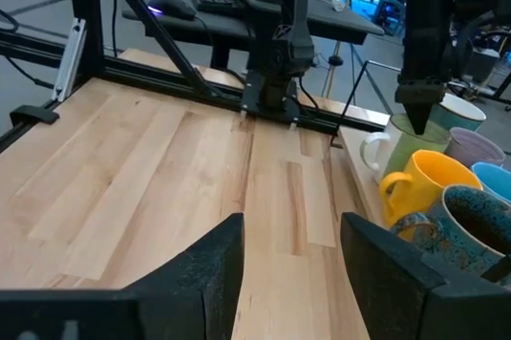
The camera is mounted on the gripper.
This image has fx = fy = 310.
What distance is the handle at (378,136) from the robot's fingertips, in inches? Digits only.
15.0

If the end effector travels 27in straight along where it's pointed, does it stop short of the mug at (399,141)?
No

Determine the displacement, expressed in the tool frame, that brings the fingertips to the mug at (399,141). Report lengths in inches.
6.9 right, 2.3 down, 12.7 forward

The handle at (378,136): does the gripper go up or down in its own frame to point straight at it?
down

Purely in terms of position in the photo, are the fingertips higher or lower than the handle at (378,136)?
Lower

